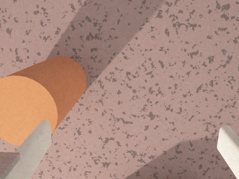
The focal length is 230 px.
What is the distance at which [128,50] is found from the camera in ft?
0.683

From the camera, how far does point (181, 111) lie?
0.220 metres

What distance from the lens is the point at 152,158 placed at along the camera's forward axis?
237 mm

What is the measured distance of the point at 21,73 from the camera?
0.142m

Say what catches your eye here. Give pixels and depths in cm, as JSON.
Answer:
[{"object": "cylinder", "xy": [33, 98], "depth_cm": 14.0}]

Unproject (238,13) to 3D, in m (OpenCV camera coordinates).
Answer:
(0.101, -0.064, 0.192)

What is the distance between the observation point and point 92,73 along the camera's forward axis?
0.711 ft

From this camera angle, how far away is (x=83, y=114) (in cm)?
22.9

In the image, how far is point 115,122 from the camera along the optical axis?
0.229 metres

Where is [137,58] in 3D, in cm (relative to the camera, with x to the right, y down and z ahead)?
(1.6, -2.9, 20.9)

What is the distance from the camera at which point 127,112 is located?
0.225 m
